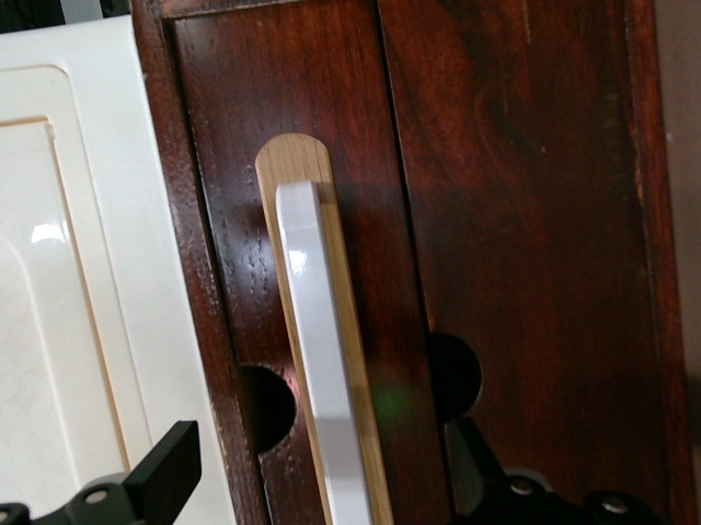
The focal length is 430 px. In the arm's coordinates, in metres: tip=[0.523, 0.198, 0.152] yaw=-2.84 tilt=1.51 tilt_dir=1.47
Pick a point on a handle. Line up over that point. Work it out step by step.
Handle: pixel (313, 328)
Where the gripper would land: (322, 404)
Gap right in the picture ≈ -0.026 m
Gap up in the picture ≈ 0.027 m
Picture right, in the arm's axes = (cos(yaw), sin(yaw)) = (cos(-2.84), sin(-2.84)) = (-0.955, -0.297)
Picture up, in the arm's axes = (-sin(yaw), cos(yaw)) = (0.297, -0.955)
Move = gap right · picture right + gap up · picture up = -0.026 · (-0.955, -0.297) + 0.027 · (0.297, -0.955) = (0.033, -0.018) m
Target = tip + move = (0.523, 0.198) + (0.033, -0.018) = (0.556, 0.180) m
Length of the move = √(0.033² + (-0.018)²) = 0.038 m
Lined up to begin with (within 0.02 m)? 0.038 ≥ 0.02, so no
